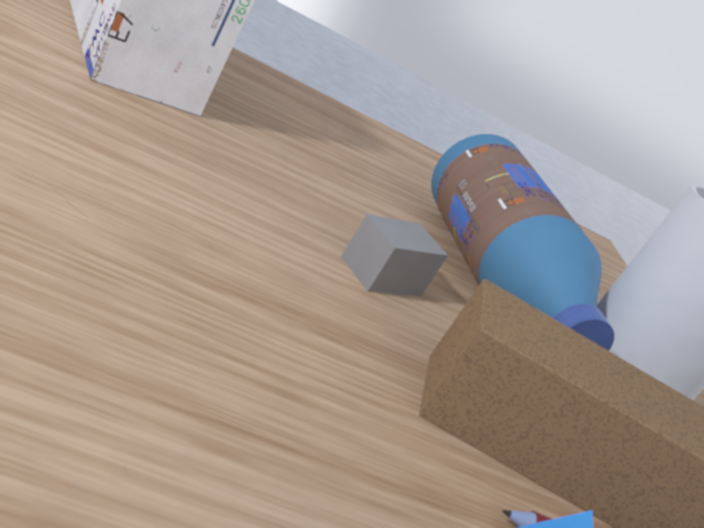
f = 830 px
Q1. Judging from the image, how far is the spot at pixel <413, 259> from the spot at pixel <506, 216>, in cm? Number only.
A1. 7.4

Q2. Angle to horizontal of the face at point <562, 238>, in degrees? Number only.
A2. 35

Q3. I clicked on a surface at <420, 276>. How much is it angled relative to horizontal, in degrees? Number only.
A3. 90

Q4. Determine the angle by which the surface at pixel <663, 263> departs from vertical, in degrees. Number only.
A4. 0

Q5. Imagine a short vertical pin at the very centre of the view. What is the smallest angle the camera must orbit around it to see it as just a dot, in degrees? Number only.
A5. 66

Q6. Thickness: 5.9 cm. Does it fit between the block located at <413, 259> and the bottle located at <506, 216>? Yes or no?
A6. no

